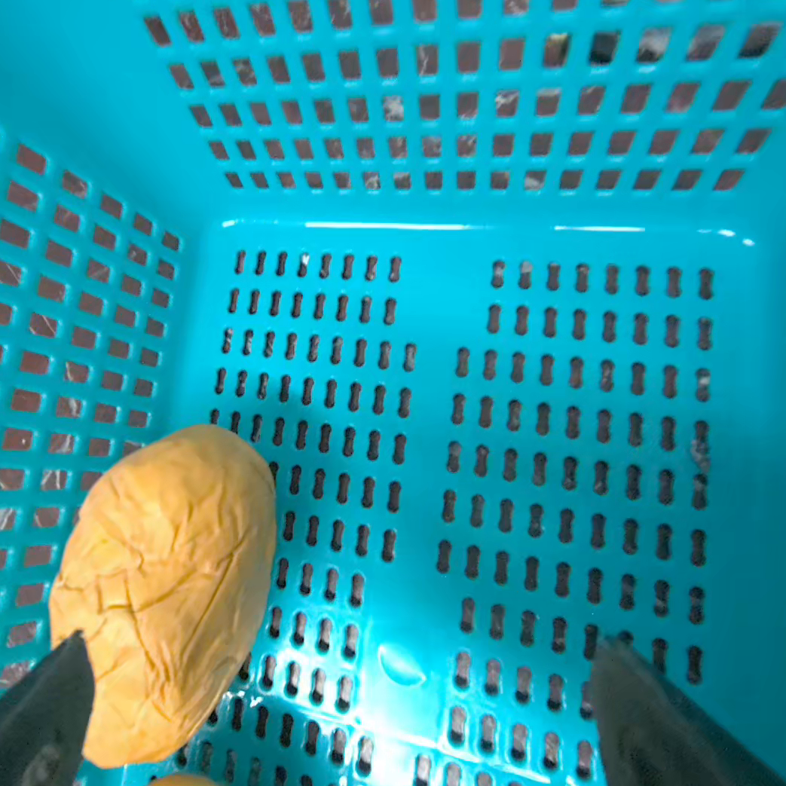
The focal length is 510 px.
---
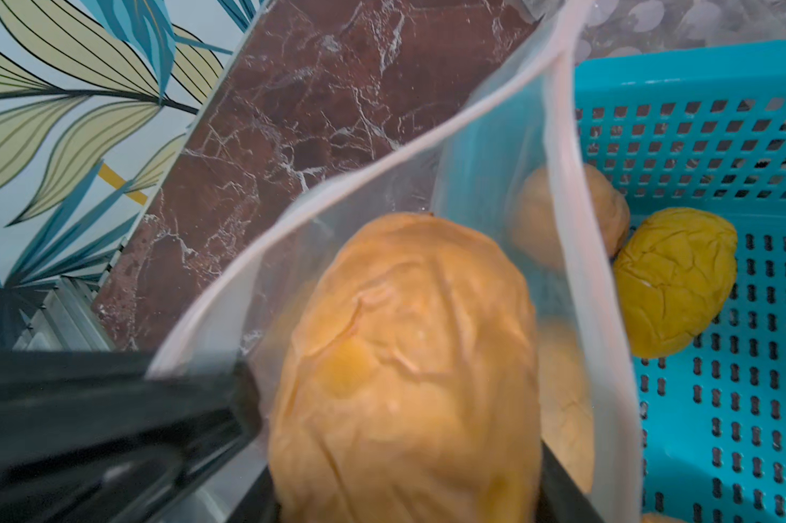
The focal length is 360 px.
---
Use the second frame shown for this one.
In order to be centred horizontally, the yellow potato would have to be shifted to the left.
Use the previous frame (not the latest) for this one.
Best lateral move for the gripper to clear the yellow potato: right.
